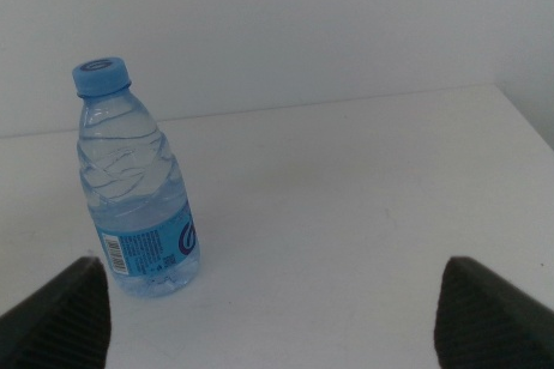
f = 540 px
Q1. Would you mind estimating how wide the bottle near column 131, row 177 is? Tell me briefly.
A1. roughly 61 mm

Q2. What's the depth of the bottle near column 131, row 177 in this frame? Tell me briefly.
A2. About 339 mm from the camera.

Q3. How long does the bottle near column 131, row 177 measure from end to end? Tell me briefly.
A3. It measures roughly 165 mm.

